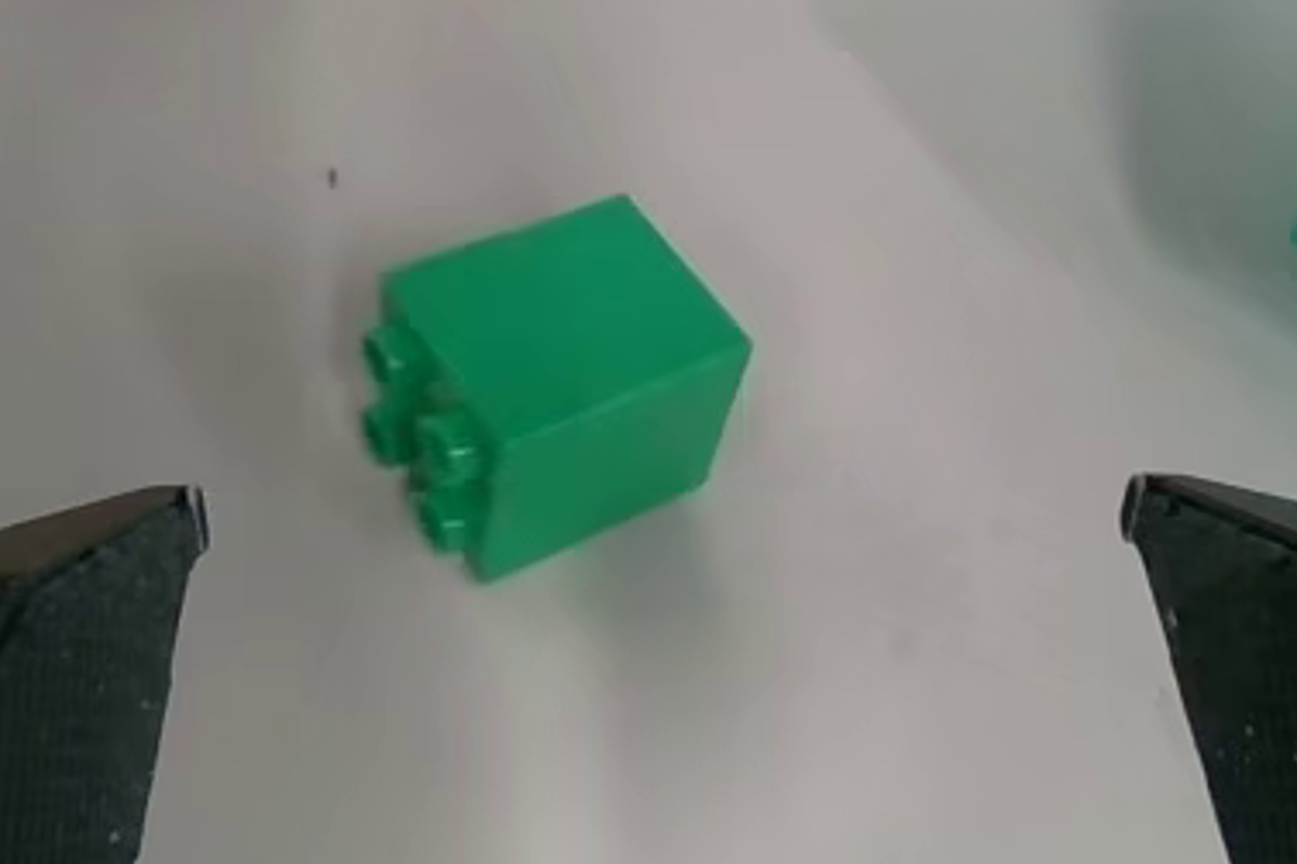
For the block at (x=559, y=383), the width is 5 cm.
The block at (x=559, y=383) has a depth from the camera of 17 cm.
